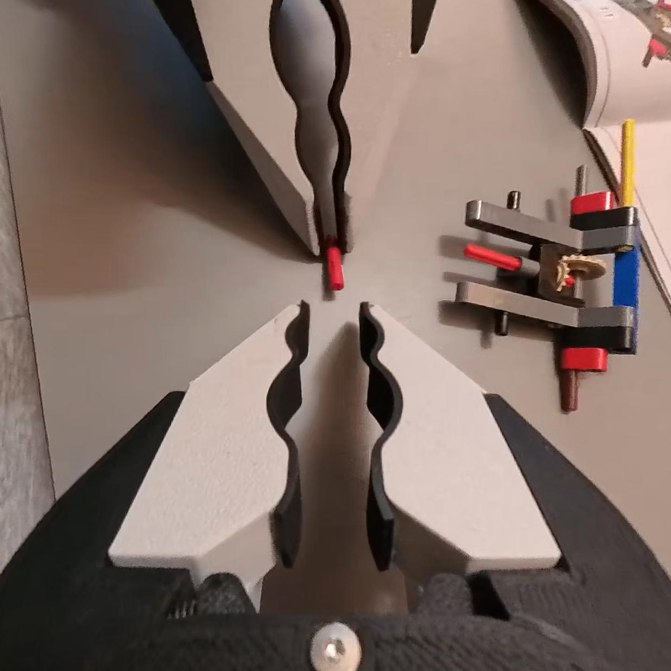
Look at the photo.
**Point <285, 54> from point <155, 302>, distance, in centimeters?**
12.8 centimeters

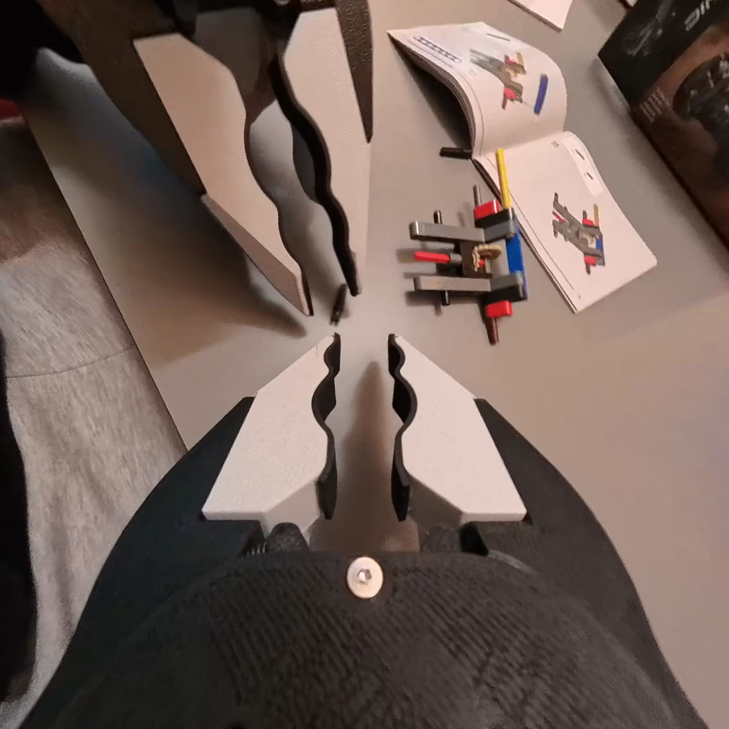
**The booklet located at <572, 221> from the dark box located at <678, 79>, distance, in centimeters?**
16.6 centimeters

